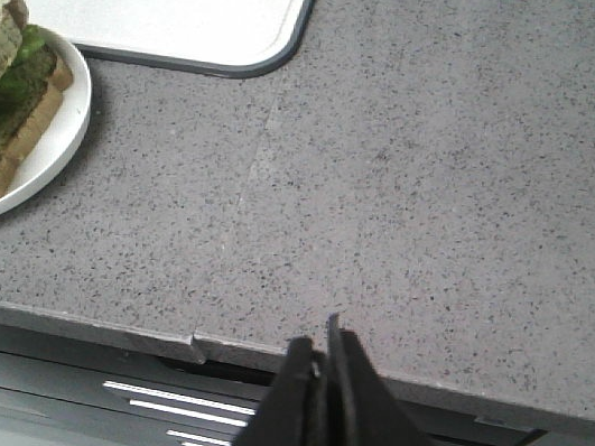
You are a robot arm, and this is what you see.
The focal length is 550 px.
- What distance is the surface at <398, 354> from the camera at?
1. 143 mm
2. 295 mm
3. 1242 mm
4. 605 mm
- 2. 295 mm
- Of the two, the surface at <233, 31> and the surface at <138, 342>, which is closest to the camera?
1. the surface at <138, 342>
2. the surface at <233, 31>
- 1. the surface at <138, 342>
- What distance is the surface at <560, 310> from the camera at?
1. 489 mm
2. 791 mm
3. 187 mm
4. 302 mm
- 4. 302 mm
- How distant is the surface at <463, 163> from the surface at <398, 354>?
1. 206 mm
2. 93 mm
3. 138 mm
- 3. 138 mm
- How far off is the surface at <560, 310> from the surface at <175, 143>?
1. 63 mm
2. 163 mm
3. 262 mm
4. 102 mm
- 3. 262 mm
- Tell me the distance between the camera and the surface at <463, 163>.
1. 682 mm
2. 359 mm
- 2. 359 mm
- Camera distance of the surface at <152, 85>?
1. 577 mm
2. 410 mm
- 2. 410 mm
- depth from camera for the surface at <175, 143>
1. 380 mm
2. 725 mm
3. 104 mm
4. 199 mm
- 1. 380 mm
